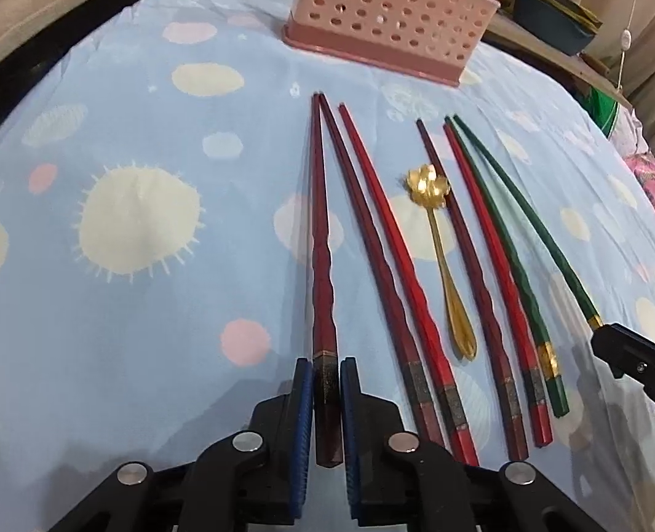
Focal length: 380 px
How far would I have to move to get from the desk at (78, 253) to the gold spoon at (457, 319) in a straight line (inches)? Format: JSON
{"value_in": 6.9}
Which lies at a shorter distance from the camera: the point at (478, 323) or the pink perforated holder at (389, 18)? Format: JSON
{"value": "point at (478, 323)"}
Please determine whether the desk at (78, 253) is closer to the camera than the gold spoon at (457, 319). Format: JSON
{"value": true}
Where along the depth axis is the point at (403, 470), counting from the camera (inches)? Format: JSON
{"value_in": 2.7}
